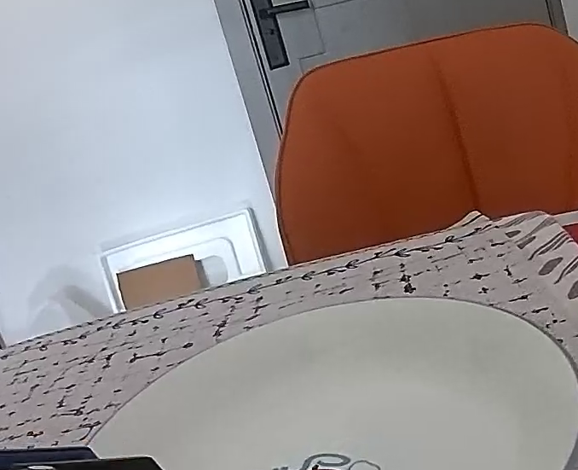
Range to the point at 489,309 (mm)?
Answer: About 273 millimeters.
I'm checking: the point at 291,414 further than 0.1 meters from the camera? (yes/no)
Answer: yes
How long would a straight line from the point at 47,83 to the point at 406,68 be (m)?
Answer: Best guess: 1.270 meters.
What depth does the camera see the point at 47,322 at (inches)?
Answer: Estimated at 67.4 inches.
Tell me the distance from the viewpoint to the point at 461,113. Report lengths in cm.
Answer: 77.3 centimeters.
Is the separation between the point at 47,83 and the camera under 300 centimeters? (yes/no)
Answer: yes
